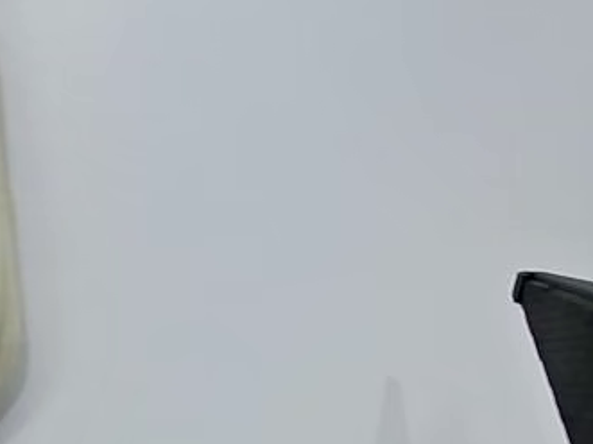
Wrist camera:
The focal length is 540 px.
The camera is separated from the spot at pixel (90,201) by 10 cm.
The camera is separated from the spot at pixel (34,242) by 9 cm.
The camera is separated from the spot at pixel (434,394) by 13 cm.
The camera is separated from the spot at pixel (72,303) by 10 cm.
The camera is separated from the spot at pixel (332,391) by 12 cm.
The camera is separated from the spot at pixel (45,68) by 10 cm.
